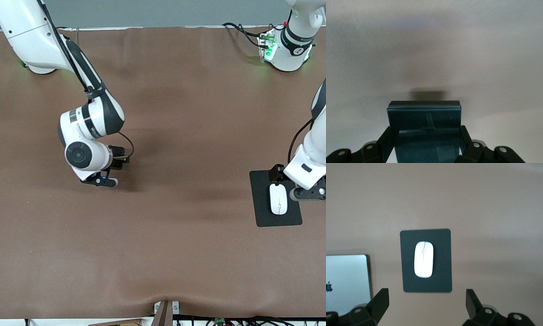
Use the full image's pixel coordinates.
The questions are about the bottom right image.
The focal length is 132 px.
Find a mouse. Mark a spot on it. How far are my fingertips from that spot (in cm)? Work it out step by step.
Where the fingertips would meet: pixel (427, 295), depth ≈ 16.4 cm
Mouse: pixel (423, 259), depth ≈ 40.1 cm
Ahead = object depth - fingertip depth = 40.1 - 16.4 = 23.7 cm
Right of the fingertips ≈ -2.5 cm
Down from the fingertips ≈ -2.0 cm
Straight-line distance = √(ahead² + right² + down²) = √(23.7² + (-2.5)² + (-2.0)²) = 23.9 cm
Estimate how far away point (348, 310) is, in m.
0.461
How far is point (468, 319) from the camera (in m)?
0.089
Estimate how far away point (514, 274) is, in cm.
40.9
